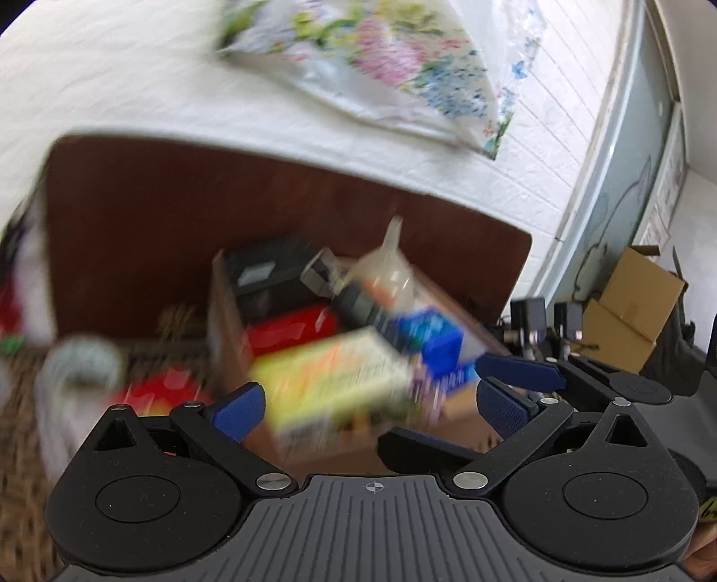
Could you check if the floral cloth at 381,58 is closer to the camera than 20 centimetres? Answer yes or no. No
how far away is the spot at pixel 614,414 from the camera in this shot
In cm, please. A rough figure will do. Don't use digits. Seven centimetres
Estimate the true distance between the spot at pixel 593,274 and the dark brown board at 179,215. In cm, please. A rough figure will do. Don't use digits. One hundred thirty-seven centimetres
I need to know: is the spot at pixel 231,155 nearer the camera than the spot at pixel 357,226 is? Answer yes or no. Yes
